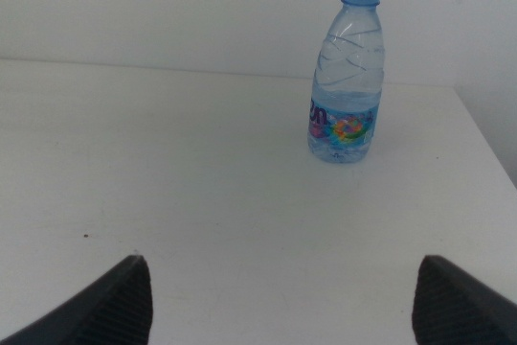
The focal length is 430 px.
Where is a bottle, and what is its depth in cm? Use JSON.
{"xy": [348, 76], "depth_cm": 38.7}
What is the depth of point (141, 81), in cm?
57.8
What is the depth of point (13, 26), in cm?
61.0
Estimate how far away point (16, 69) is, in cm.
58.4
